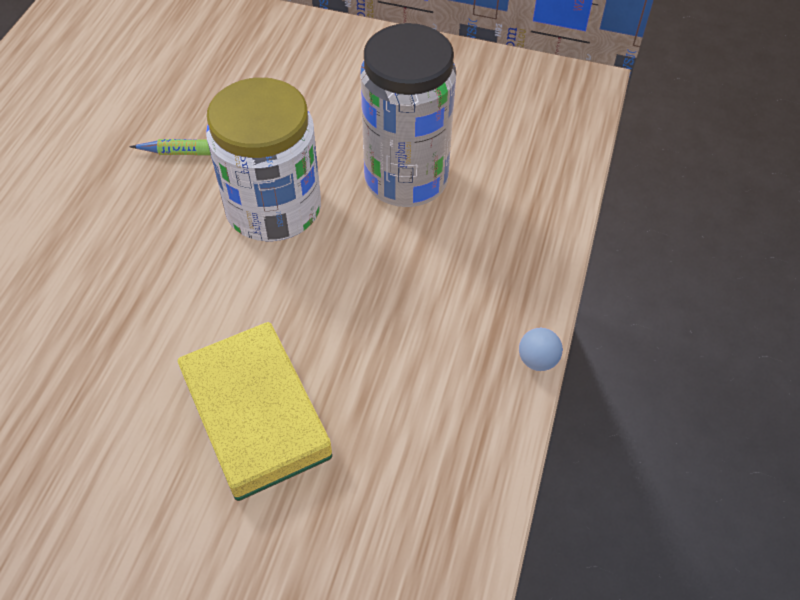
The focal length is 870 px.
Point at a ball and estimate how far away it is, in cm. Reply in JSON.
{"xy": [540, 349], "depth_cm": 63.6}
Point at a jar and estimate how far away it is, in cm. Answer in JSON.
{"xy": [264, 158], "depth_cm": 64.9}
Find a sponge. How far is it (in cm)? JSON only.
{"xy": [255, 410], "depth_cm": 61.0}
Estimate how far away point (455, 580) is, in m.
0.569
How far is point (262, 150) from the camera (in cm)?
64.0
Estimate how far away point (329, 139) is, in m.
0.798
